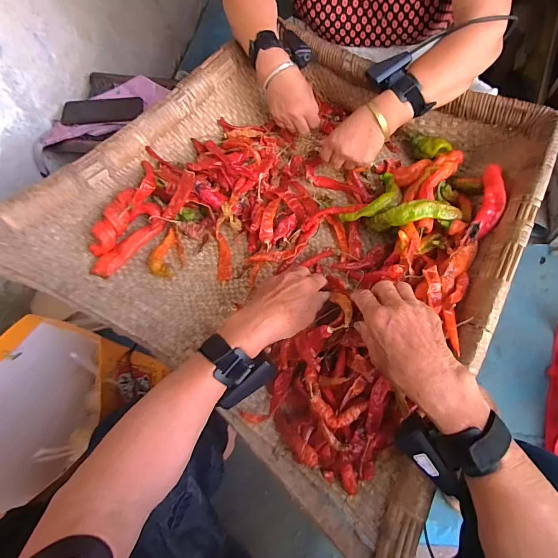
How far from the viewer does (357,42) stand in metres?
0.63

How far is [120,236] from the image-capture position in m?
0.56

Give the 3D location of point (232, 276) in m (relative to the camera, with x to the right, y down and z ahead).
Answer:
(-0.062, -0.005, 0.537)

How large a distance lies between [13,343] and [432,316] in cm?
66.8

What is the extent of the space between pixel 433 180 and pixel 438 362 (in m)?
0.29

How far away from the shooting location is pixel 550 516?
251 millimetres

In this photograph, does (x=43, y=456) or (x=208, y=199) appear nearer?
(x=208, y=199)

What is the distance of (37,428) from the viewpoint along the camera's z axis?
26.86 inches

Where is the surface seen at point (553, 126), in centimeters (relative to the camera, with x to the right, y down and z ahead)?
(38.6, -21.5, 42.7)

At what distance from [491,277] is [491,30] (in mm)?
385

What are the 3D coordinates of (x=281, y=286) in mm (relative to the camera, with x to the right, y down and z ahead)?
(8, 7, 416)

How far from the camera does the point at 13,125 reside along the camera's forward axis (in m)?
0.75

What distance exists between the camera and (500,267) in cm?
39.5

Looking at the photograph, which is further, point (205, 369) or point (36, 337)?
point (36, 337)

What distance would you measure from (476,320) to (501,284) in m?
0.06

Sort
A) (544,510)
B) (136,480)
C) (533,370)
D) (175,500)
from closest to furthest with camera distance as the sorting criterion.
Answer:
(544,510), (136,480), (175,500), (533,370)

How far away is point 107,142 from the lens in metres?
0.55

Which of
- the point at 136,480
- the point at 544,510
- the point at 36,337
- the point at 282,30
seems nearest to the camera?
the point at 544,510

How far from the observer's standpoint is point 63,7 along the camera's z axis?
812 millimetres

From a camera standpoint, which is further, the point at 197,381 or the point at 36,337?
the point at 36,337

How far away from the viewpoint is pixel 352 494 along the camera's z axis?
0.38 metres

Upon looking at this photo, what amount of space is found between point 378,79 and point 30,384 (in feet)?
2.50

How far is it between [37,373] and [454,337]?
683 mm
